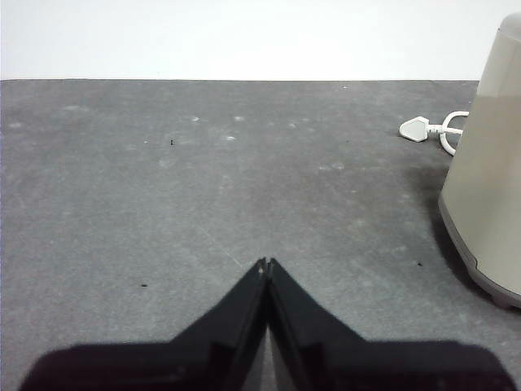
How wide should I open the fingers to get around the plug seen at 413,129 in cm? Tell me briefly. Best guess: 3.4 cm.
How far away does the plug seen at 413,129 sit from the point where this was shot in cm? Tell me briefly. Roughly 51.4 cm.
